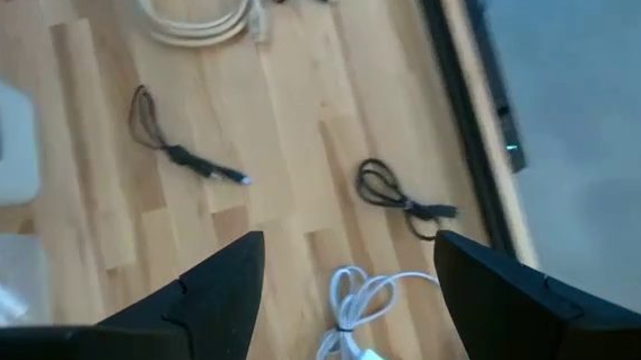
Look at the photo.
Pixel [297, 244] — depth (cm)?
Around 38.8 centimeters.
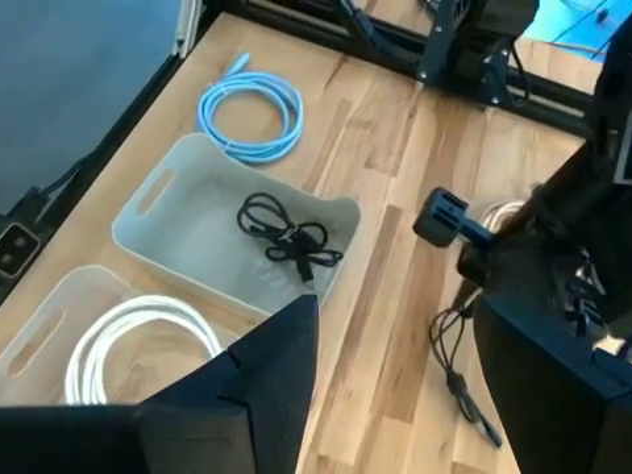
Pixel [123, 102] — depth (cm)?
Around 165.4 centimeters.
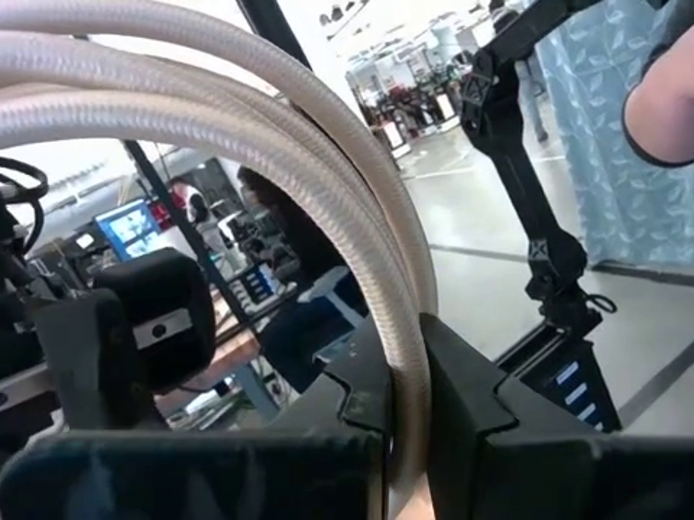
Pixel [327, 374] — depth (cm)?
Around 7.6 centimeters.
